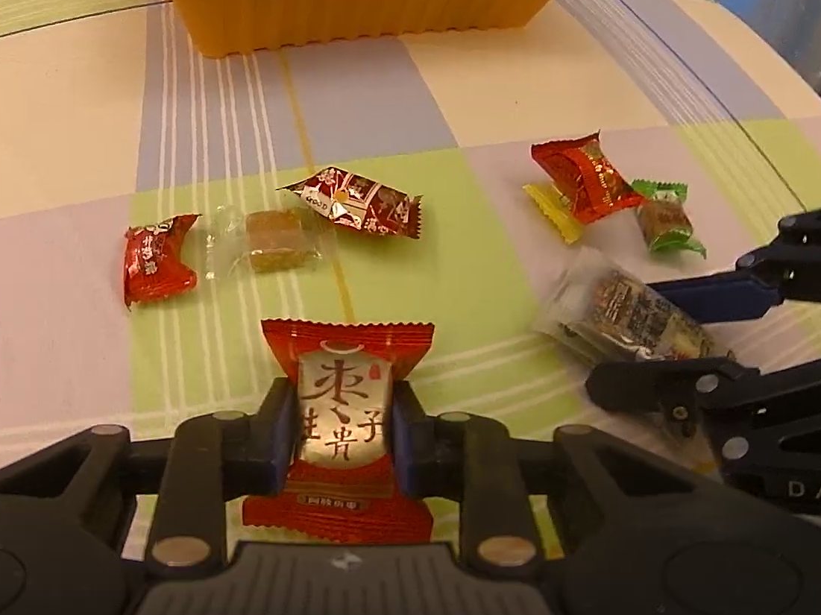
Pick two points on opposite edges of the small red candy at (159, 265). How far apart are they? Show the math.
Physical size ~ 2.7 cm
Edges: (159, 223), (159, 301)
Size in the image = 301 - 223 = 78 px
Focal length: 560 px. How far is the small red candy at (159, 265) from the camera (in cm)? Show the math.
Depth = focal length * physical size / size in the image = 560 * 2.7 / 78 = 19.4 cm
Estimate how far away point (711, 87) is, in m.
0.322
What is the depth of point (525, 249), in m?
0.220
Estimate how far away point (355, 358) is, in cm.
14.8
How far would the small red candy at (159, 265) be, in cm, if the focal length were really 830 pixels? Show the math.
Depth = focal length * physical size / size in the image = 830 * 2.7 / 78 = 28.7 cm
